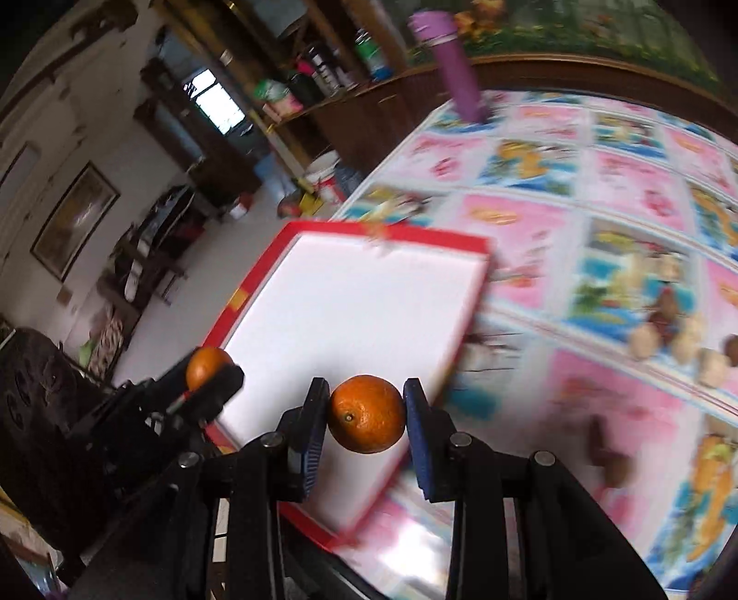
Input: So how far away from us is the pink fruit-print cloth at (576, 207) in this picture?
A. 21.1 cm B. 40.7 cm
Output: A
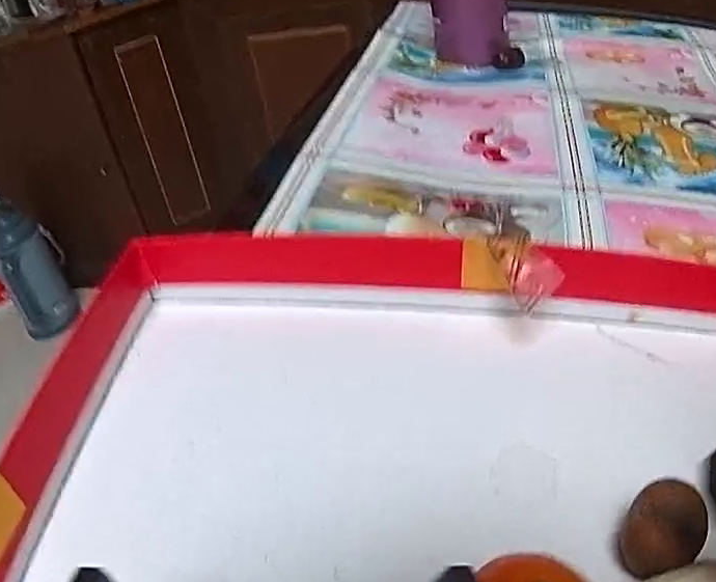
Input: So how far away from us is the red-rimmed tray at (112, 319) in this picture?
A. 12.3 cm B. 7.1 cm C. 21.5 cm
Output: C
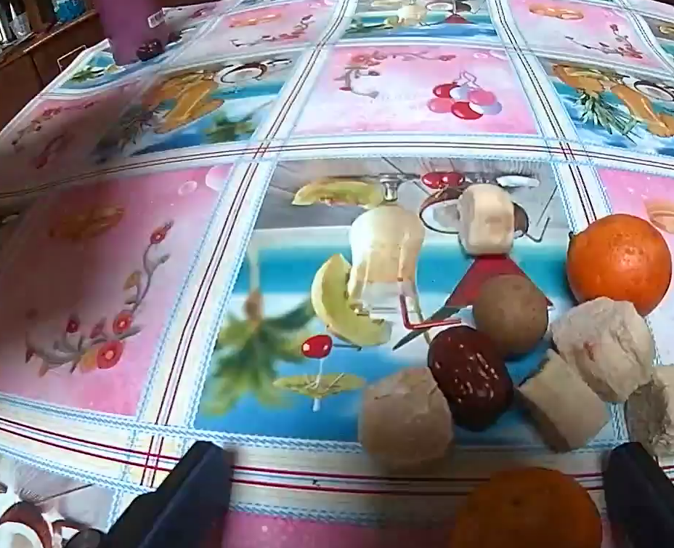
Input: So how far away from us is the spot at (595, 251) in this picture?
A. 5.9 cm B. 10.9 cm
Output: B
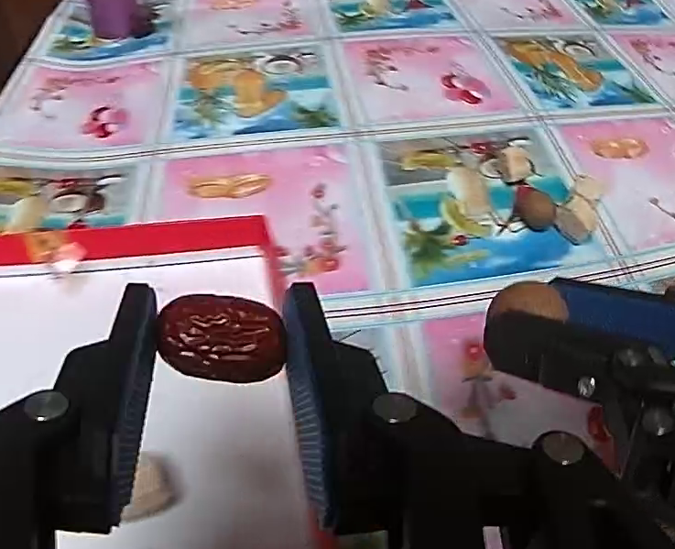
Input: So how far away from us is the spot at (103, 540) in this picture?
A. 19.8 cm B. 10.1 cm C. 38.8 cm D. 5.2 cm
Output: A
